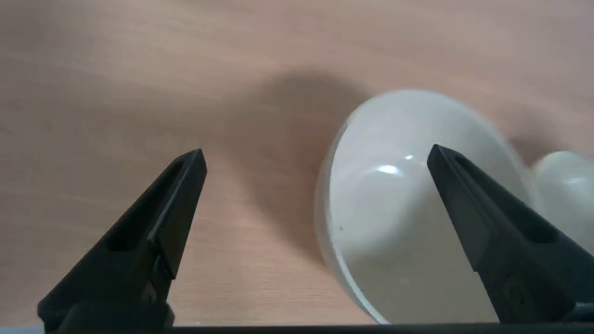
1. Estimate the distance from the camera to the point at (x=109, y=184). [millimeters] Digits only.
152
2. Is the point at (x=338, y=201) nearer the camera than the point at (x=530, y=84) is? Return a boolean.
True
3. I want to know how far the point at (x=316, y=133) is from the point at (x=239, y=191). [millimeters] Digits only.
68
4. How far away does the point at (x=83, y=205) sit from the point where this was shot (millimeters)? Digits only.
145
